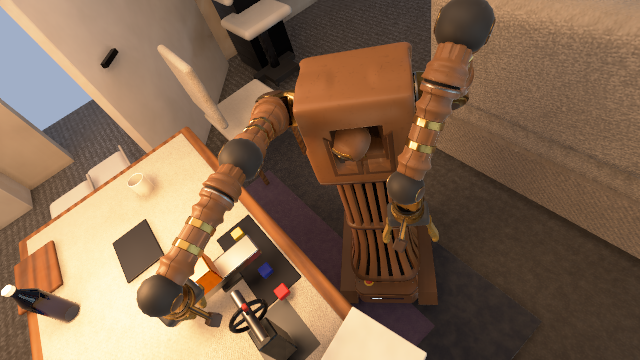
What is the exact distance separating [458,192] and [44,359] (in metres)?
2.036

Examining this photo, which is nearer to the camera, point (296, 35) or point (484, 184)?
point (484, 184)

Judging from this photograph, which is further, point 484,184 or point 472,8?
point 484,184

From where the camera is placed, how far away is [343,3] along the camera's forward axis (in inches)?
148.55

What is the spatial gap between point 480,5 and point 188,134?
1.525 m

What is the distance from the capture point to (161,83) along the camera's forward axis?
2.395 m

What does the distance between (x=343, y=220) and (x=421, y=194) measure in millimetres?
1438

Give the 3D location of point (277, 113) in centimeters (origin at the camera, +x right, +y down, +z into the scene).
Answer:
(-11.2, -17.6, 87.7)

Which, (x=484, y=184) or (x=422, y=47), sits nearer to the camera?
(x=484, y=184)

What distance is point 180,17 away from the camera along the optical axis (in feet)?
9.098

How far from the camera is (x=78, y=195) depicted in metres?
2.439

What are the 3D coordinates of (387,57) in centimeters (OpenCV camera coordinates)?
(18.0, -32.6, 88.6)

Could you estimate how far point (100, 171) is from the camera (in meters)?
2.617

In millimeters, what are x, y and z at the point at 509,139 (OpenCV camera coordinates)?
(946, -202, 1660)

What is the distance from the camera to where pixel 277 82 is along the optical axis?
3.006 metres

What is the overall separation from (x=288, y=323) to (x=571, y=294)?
1.358 m

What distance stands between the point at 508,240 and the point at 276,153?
164.1 centimetres

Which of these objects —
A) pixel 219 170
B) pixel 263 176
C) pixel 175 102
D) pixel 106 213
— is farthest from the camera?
pixel 175 102

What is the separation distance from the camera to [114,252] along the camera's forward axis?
4.446 ft

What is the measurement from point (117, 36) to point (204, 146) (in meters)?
1.066

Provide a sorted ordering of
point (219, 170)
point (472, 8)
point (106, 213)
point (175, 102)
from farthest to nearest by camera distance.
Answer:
point (175, 102), point (106, 213), point (219, 170), point (472, 8)

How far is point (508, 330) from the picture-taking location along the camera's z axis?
1.493 m

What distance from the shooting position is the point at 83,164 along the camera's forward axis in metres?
3.164
